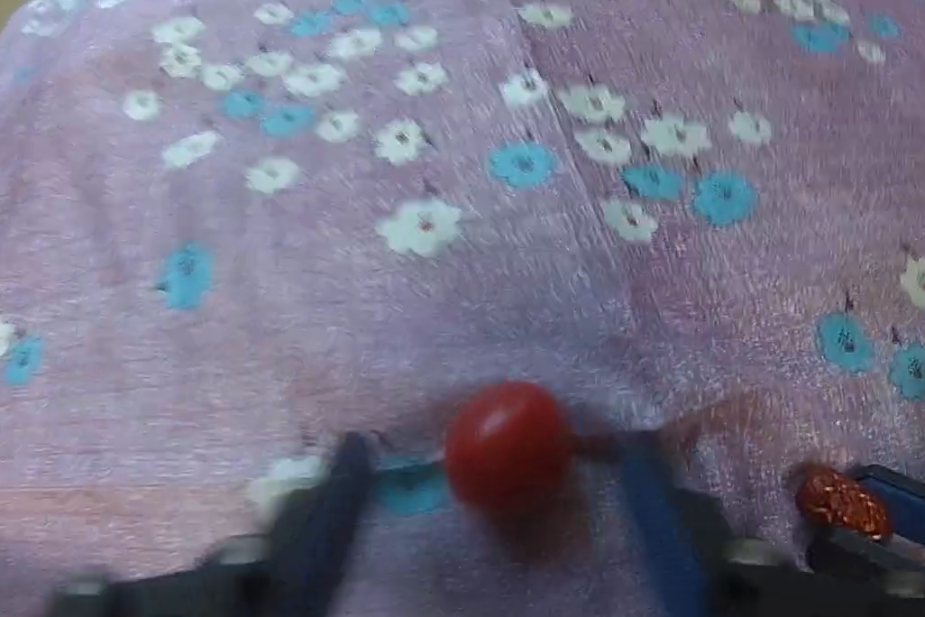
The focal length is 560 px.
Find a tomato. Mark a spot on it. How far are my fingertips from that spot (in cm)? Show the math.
Where the fingertips would meet: at (493, 442), depth ≈ 13.1 cm
Tomato: at (506, 448), depth ≈ 11.8 cm
Forward = object depth − fingertip depth = 11.8 − 13.1 = -1.3 cm
Right of the fingertips ≈ 0.3 cm
Down from the fingertips ≈ -0.2 cm
Distance = √(forward² + right² + down²) = √((-1.3)² + 0.3² + (-0.2)²) = 1.3 cm
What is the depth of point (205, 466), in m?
0.141
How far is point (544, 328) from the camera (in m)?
0.158
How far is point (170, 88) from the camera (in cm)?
21.6
